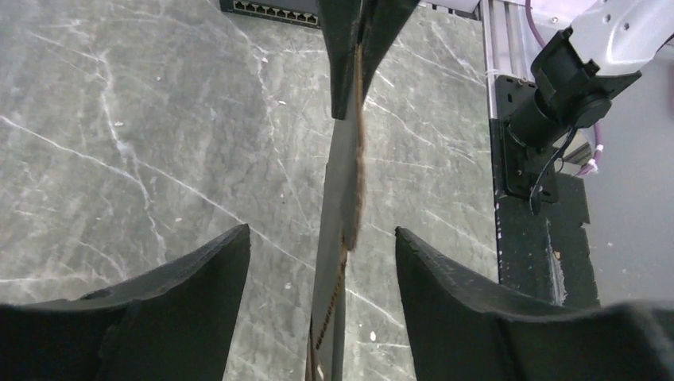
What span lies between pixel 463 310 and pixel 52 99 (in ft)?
1.61

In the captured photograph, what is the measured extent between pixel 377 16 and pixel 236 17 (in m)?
0.43

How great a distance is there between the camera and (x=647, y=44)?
0.989ft

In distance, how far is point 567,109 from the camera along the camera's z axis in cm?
36.3

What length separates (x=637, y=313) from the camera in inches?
1.31

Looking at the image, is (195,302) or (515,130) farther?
(515,130)

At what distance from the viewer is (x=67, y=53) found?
416mm

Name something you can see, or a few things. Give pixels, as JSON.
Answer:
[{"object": "panel", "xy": [343, 182]}]

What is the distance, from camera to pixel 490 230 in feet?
1.31

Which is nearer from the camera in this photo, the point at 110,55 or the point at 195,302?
the point at 195,302

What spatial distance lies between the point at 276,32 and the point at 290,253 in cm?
32.1

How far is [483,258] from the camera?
38.3 centimetres

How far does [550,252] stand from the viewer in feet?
1.30

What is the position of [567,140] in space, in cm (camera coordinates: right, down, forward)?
(27.9, -6.3, 41.1)

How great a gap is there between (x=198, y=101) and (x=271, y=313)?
266 millimetres

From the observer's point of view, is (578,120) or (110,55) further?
(110,55)

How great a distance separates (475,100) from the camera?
0.49m

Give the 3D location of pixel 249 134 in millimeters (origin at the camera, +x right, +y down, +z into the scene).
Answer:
(-103, -69, 406)
